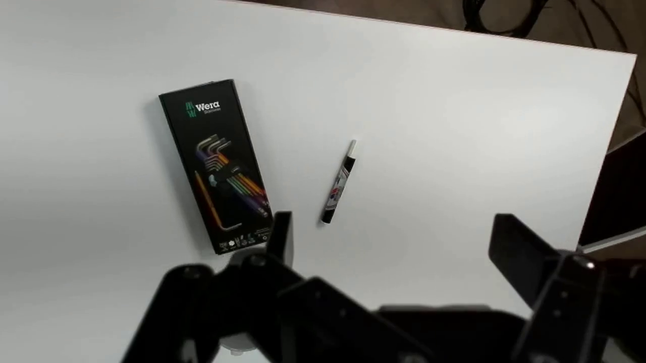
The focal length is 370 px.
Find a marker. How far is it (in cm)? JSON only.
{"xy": [348, 162], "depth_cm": 58.4}
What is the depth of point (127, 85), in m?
0.493
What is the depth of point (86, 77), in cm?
48.1
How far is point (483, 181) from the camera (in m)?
0.652
